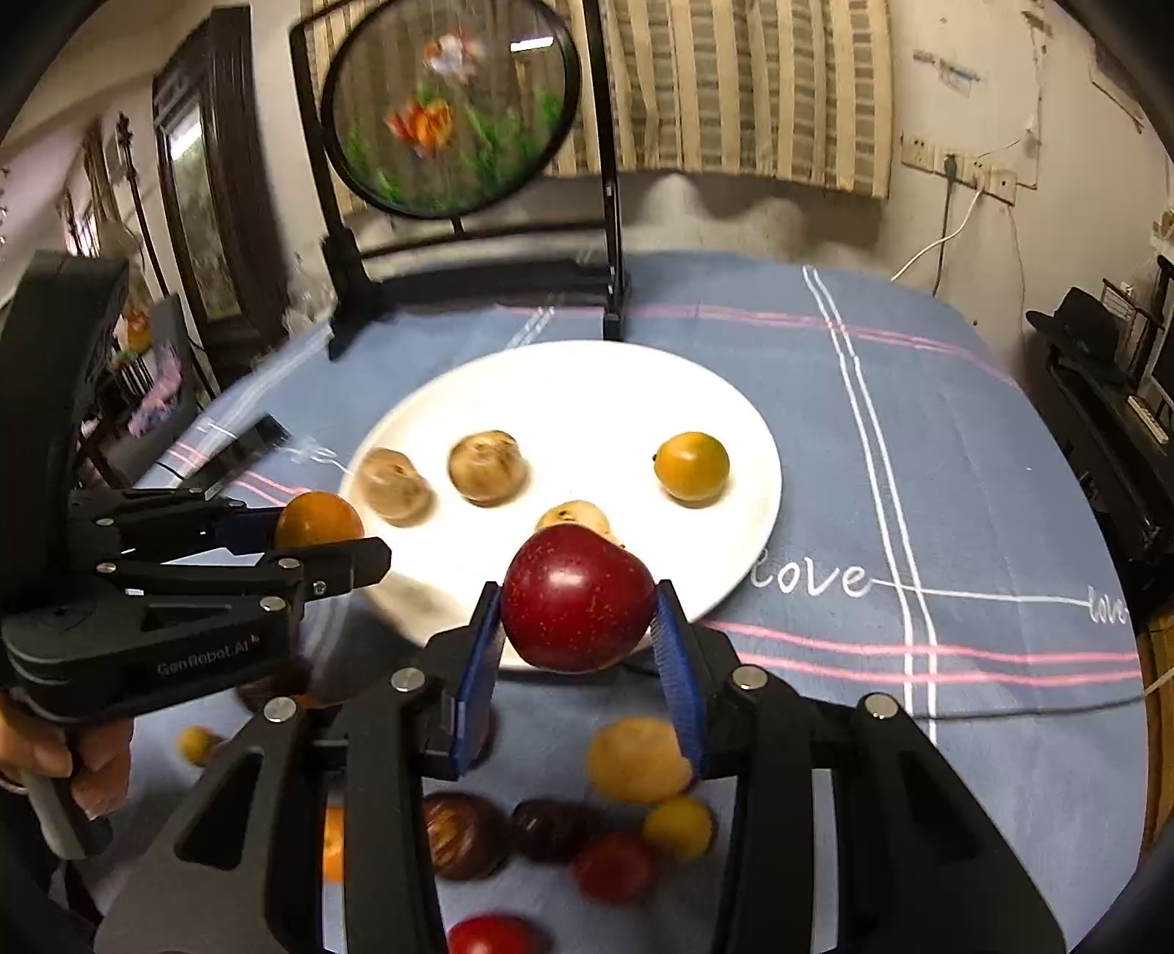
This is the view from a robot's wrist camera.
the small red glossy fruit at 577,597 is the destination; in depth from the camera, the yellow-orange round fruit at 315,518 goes closer
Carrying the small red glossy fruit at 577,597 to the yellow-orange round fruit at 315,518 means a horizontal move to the left in the frame.
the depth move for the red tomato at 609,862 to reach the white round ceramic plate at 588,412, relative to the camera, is farther
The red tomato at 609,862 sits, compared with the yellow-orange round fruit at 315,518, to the right in the photo.
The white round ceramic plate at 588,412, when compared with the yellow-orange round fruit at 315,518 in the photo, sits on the right.
